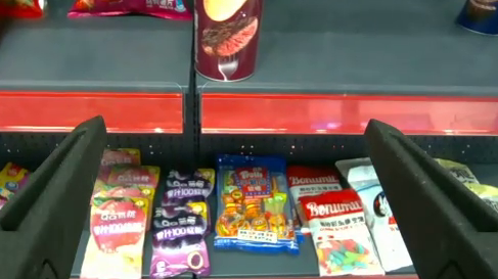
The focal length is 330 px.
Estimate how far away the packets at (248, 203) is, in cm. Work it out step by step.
Actual span ≈ 15.7 cm
Edge pixels: (217, 202), (293, 205)
Apparent span = sqrt((293 - 217)^2 + (205 - 202)^2) = 76 px
Distance = focal length * actual span / apparent span = 330 * 15.7 / 76 = 68.2 cm
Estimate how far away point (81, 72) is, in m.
0.340
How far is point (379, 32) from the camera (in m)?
0.445
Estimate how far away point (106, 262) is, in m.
0.607
